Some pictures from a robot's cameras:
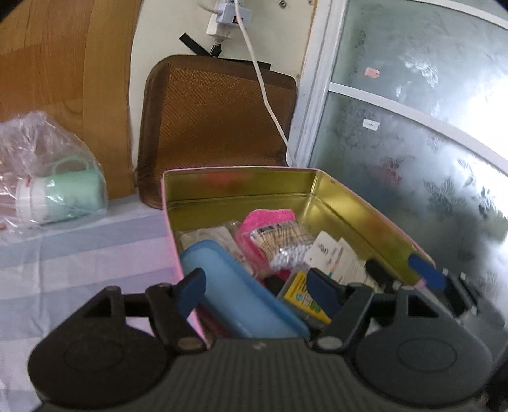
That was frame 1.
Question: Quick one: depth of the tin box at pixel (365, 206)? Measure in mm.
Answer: About 364 millimetres

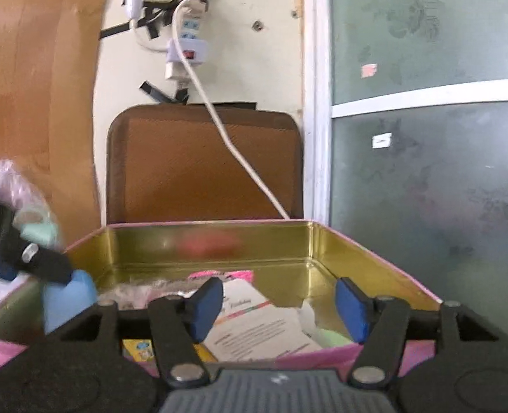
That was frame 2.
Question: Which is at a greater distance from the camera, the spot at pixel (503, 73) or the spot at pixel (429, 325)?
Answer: The spot at pixel (503, 73)

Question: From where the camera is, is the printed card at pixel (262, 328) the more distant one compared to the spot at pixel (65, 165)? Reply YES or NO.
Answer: NO

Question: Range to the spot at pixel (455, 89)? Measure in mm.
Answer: About 278 millimetres

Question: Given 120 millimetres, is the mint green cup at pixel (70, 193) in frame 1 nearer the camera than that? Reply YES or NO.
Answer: NO

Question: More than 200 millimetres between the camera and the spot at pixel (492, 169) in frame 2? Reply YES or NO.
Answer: YES

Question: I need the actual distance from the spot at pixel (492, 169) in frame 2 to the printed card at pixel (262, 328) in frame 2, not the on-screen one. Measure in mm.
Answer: About 274 millimetres

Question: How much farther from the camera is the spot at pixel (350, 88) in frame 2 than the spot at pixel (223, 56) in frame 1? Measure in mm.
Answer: 82 millimetres

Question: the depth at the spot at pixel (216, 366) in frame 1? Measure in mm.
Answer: About 49 millimetres

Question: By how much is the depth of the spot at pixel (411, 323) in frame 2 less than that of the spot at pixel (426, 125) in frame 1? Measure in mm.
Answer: 254 millimetres

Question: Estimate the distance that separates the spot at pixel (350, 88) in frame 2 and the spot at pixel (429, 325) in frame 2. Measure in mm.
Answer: About 479 millimetres

